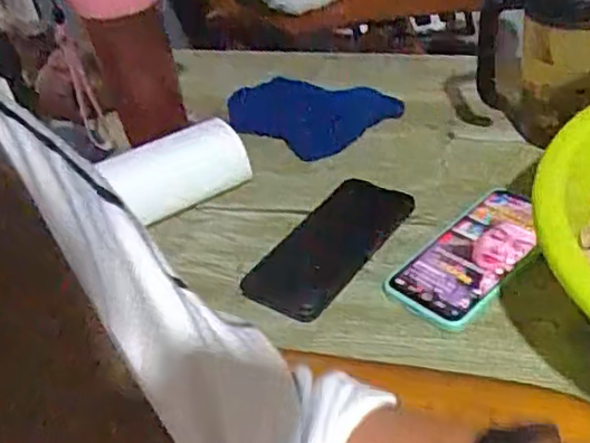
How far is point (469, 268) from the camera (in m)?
0.572
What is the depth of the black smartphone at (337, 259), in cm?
61.9
